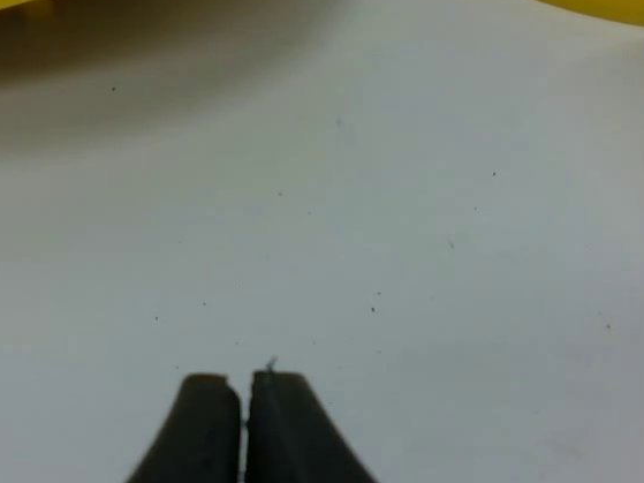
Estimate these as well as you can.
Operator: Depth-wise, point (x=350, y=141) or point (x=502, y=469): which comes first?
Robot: point (x=502, y=469)
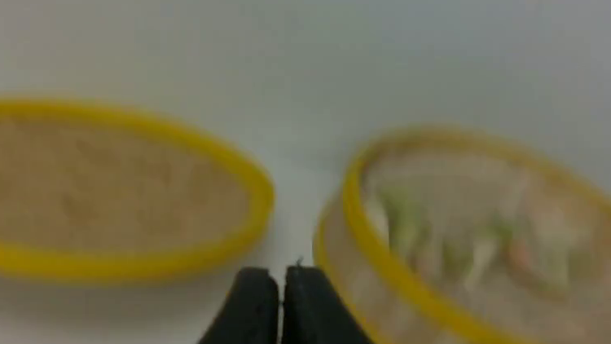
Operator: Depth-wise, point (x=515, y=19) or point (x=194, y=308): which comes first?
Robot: point (x=194, y=308)
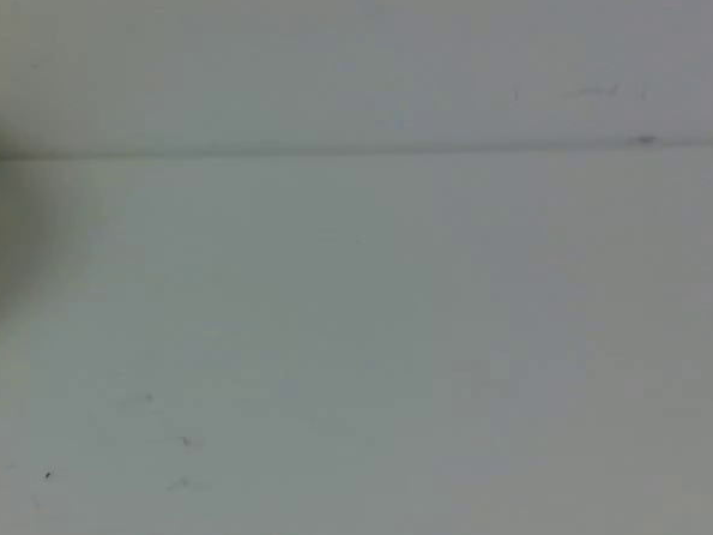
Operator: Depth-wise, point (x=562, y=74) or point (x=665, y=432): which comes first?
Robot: point (x=665, y=432)
